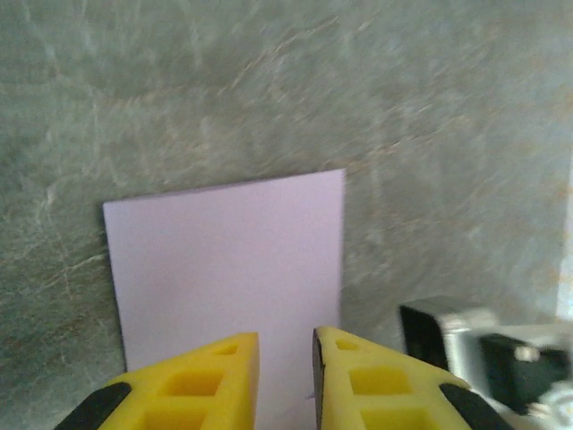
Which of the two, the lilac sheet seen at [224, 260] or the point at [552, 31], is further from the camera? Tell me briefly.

The point at [552, 31].

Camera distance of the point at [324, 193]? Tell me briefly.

Approximately 6.2 inches.

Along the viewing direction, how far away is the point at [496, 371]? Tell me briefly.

Roughly 4.8 inches from the viewpoint.

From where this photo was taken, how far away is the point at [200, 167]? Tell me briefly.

It's 4.5 inches away.

